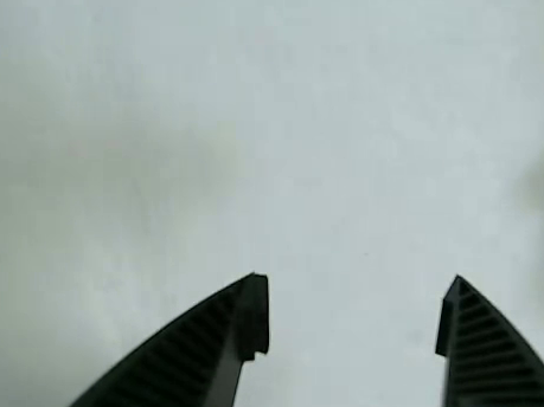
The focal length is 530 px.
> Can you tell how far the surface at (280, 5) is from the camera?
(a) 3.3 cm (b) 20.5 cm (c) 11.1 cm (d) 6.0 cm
(b) 20.5 cm
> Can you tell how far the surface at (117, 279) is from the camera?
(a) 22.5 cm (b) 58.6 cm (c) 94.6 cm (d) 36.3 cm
(a) 22.5 cm
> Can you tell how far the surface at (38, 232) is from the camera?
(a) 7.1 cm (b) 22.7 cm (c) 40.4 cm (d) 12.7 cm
(b) 22.7 cm
